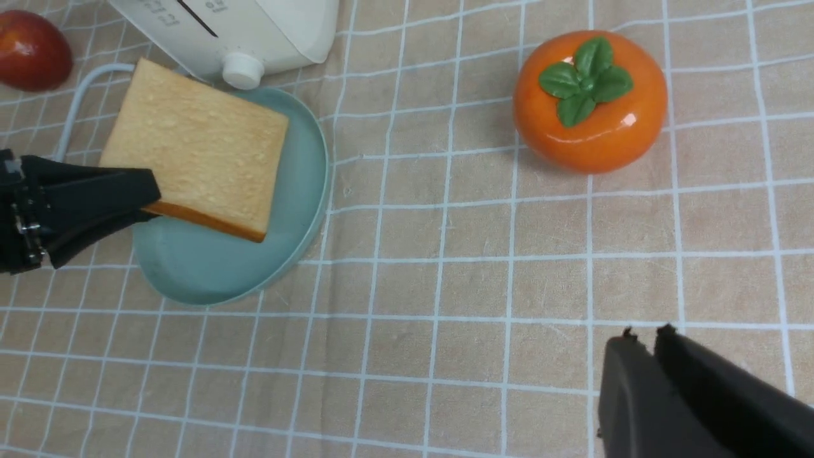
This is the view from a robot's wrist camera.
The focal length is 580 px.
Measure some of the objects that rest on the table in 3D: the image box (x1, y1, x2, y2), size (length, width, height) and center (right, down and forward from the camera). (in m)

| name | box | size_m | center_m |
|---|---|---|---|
| orange persimmon | [513, 31, 668, 174] | [0.080, 0.074, 0.060] | [0.110, -0.067, 0.341] |

